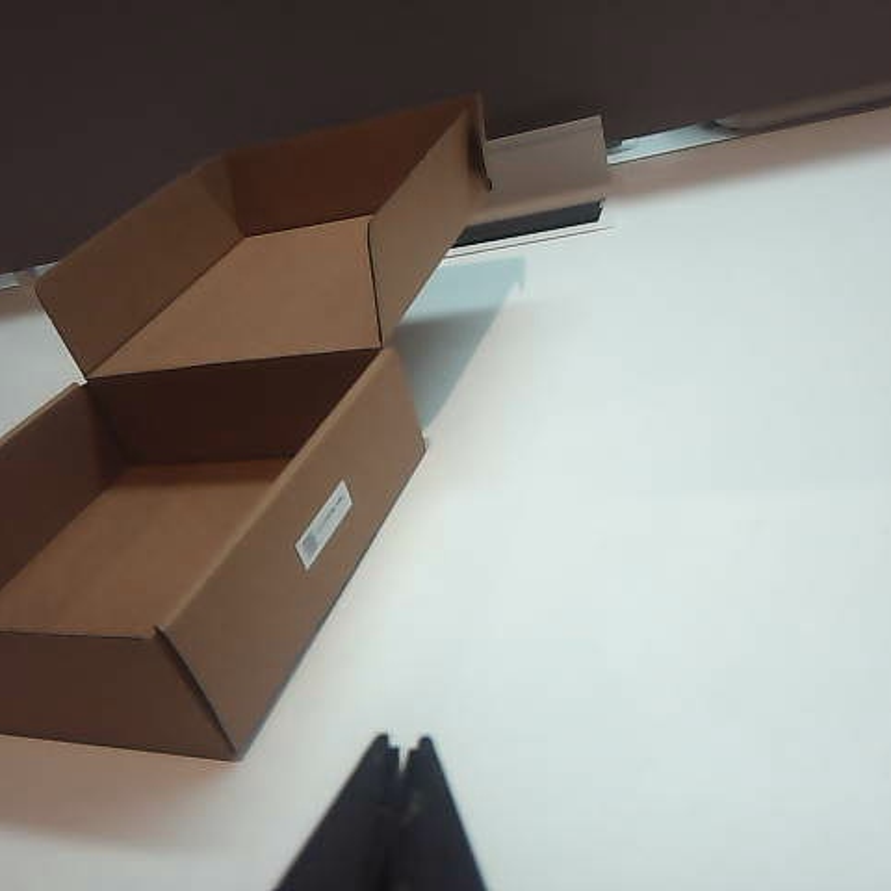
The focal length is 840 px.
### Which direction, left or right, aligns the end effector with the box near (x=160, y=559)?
Left.

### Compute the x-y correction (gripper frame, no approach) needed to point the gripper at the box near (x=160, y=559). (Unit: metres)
0.150 metres left, 0.176 metres down.

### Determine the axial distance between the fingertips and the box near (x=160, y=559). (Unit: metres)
0.248 metres.

